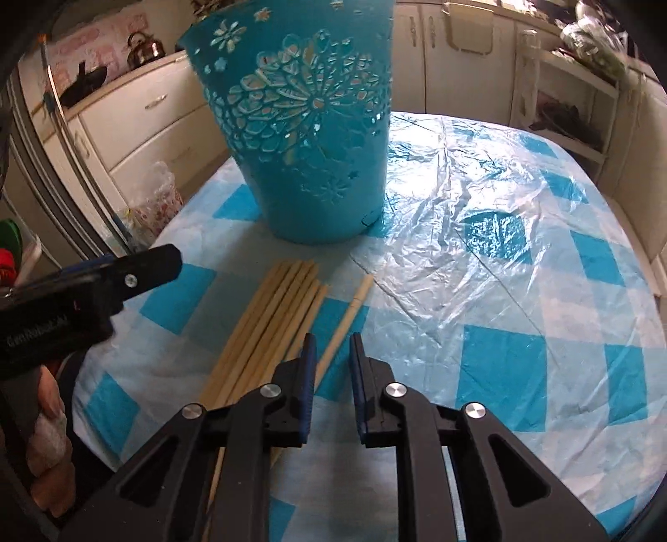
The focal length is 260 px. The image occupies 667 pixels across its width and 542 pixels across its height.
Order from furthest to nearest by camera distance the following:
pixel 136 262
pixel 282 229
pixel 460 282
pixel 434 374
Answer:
pixel 282 229 → pixel 460 282 → pixel 434 374 → pixel 136 262

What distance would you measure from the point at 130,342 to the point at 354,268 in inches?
6.99

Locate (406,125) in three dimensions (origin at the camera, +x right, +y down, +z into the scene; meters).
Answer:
(0.105, -0.217, 0.303)

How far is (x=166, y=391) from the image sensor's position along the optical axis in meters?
0.12

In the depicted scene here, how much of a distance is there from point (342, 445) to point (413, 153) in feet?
0.91

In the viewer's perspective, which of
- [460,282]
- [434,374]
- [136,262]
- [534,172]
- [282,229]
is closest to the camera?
[136,262]

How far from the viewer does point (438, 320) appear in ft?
0.43

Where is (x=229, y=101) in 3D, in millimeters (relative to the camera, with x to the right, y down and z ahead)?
(-51, -89, 96)

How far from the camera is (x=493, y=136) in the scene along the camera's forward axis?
0.27m

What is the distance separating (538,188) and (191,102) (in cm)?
151.5

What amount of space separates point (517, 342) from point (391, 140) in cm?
26.3

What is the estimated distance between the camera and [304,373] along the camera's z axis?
9.0cm

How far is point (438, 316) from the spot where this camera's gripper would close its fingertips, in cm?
6.1

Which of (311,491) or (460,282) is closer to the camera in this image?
(311,491)

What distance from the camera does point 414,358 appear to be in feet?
0.40

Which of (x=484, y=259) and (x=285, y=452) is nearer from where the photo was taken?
(x=285, y=452)

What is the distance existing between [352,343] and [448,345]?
5.3cm

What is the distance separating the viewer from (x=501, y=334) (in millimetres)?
119

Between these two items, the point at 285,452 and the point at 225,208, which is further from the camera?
the point at 225,208

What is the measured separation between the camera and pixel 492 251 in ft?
0.51

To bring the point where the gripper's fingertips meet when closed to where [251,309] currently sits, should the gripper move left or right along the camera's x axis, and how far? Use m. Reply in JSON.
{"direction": "left", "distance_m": 0.052}

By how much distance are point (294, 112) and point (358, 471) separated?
6.61 inches

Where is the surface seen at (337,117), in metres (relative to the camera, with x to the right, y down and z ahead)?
(0.003, -0.079, 0.107)

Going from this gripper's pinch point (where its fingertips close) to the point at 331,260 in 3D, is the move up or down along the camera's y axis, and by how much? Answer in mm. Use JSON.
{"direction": "up", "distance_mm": 49}

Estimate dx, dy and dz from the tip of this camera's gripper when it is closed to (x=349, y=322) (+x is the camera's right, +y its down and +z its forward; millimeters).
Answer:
(8, -13, 11)

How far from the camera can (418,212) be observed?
18.9cm

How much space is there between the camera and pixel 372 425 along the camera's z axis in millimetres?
67
